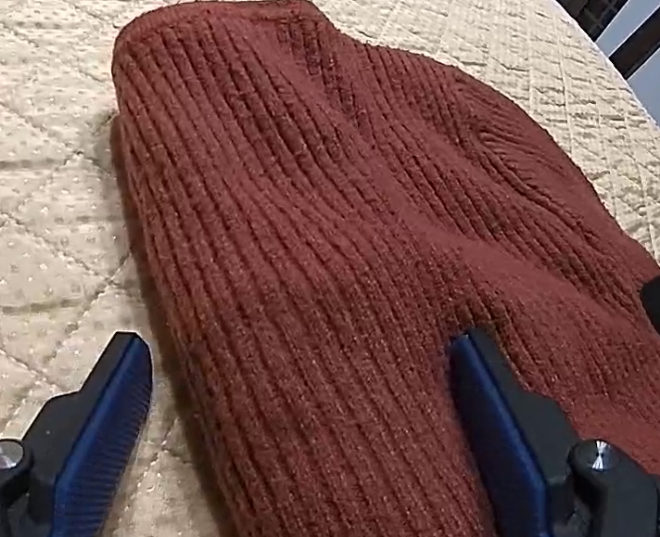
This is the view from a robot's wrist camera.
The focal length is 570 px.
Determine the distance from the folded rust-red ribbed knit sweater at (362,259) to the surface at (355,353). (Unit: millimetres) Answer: 21 mm
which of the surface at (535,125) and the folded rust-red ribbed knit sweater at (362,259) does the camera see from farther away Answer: the surface at (535,125)
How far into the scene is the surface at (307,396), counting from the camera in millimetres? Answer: 103 mm
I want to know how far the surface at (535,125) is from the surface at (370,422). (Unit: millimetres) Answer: 143 mm
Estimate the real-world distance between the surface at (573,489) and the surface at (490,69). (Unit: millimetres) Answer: 273 mm
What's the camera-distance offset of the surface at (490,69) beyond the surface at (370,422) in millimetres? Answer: 200 mm
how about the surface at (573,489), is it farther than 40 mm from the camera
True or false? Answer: true
